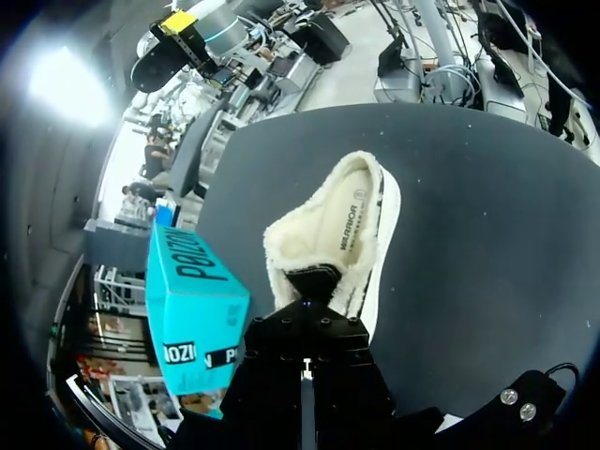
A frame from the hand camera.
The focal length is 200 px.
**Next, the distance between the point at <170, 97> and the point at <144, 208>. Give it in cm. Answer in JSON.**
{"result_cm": 255.2}

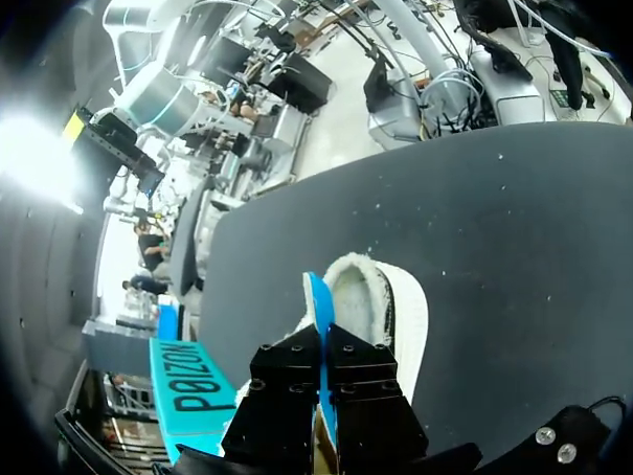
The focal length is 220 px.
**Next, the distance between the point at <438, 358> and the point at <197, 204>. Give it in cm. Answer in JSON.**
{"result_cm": 134.9}

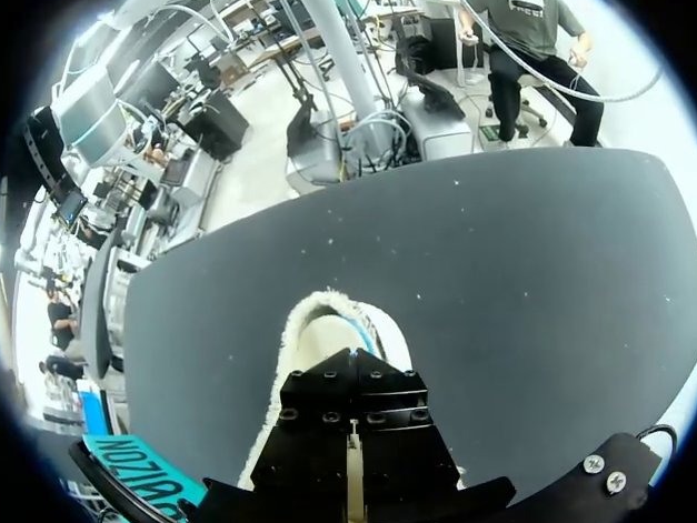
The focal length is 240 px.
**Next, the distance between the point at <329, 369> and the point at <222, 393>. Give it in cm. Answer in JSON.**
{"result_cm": 19.2}

